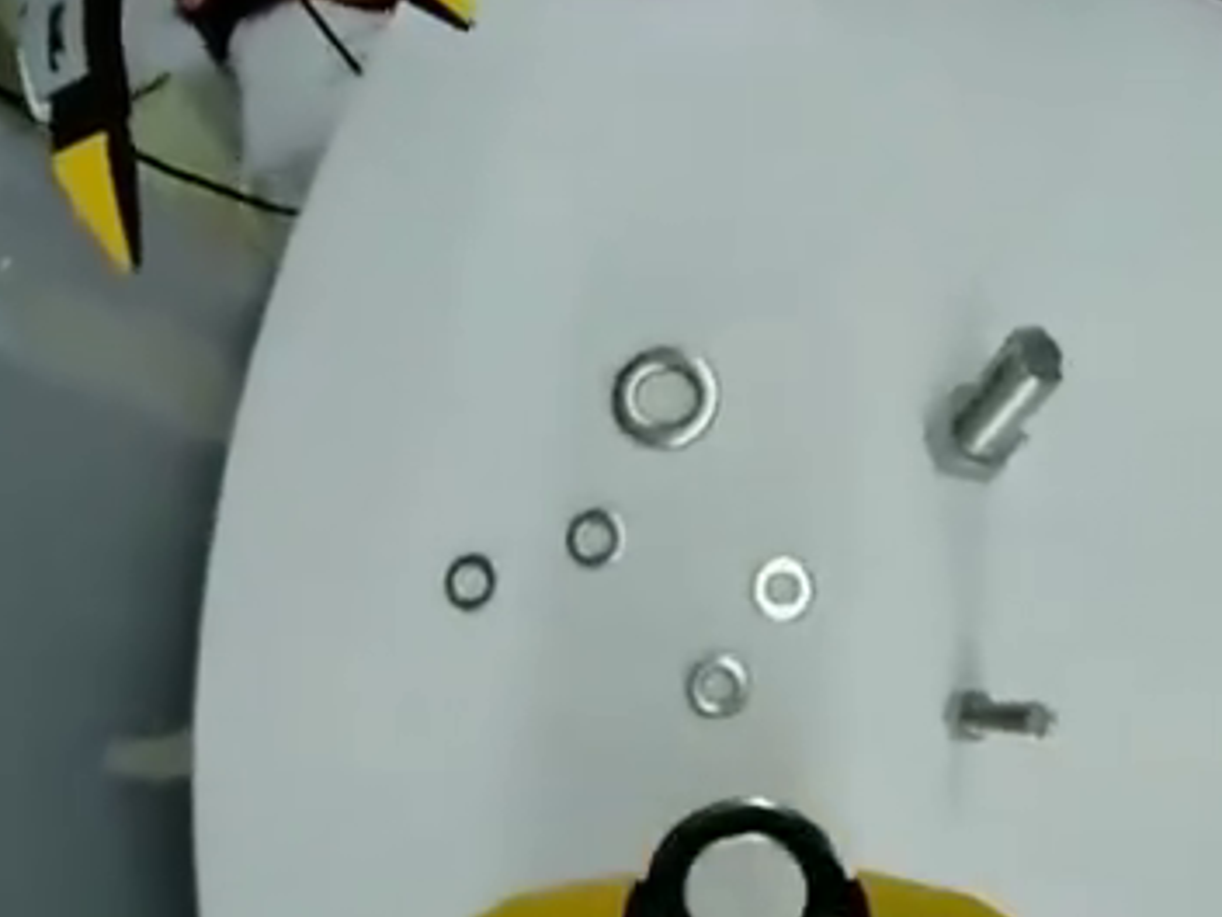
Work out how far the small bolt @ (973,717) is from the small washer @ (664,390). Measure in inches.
5.7 inches

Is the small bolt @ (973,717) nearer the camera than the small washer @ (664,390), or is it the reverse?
the small bolt

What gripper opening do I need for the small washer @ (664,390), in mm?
35 millimeters

